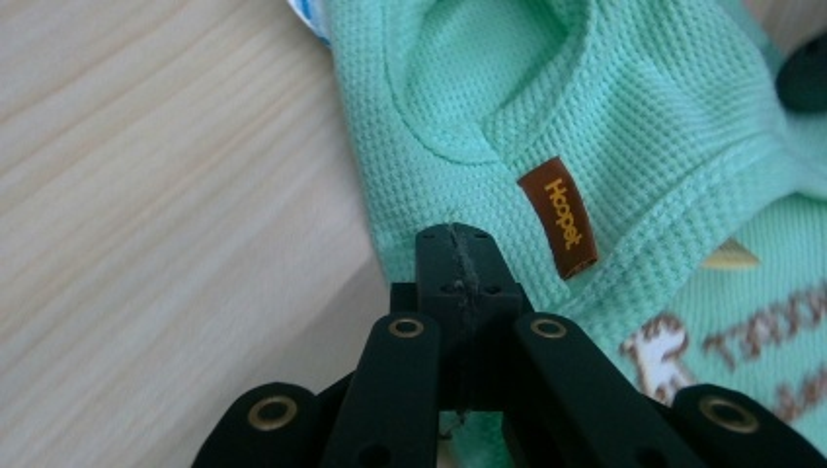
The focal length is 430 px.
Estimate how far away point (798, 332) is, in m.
0.118
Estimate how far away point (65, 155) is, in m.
0.121
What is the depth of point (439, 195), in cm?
10.1
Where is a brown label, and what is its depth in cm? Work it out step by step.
Pixel: (549, 188)
Endpoints: (539, 166), (584, 268)
Size in pixels = sqrt((584 - 539)**2 + (268 - 166)**2) = 111 px
Real size ~ 2.8 cm
Depth = focal length * real size / size in pixels = 430 * 2.8 / 111 = 10.8 cm
